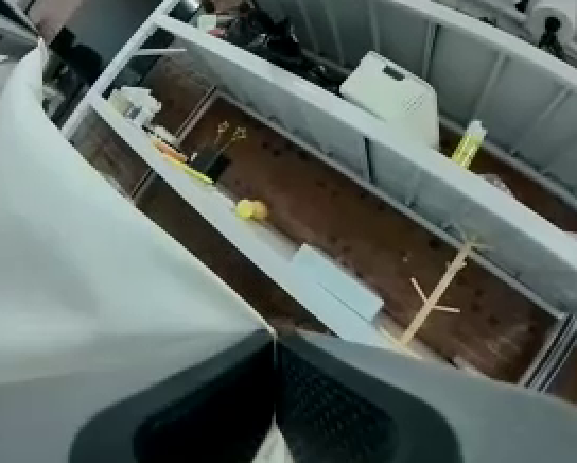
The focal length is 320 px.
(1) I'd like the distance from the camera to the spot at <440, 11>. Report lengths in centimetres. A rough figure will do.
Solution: 74cm
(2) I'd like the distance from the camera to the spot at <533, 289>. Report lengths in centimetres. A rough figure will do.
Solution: 107cm
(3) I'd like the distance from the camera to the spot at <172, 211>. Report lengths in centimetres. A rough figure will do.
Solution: 167cm
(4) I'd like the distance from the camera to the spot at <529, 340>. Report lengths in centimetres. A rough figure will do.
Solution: 113cm
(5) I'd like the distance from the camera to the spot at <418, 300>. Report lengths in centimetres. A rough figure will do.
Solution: 128cm
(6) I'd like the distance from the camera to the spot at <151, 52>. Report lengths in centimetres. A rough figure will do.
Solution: 116cm
